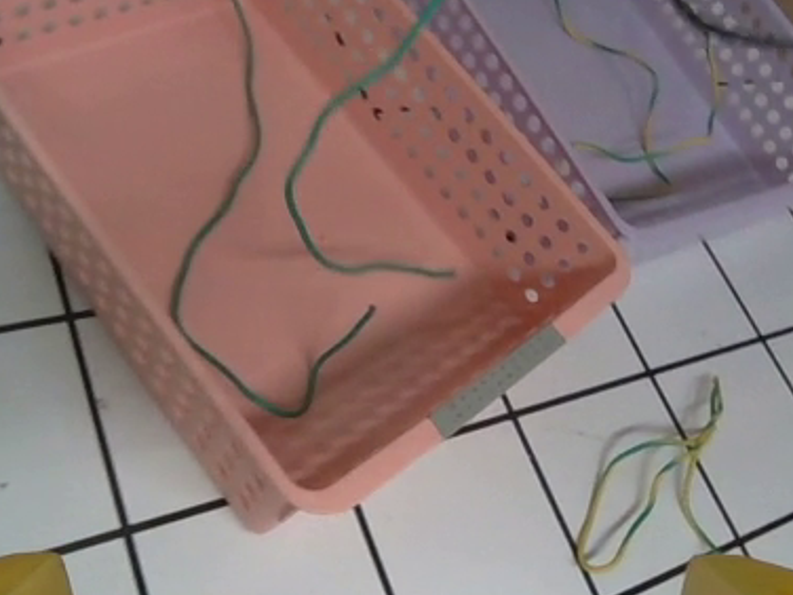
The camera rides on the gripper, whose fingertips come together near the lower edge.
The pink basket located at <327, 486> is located 200 mm from the end effector's fingertips.
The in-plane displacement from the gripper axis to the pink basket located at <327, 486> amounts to 15 mm left and 118 mm down.
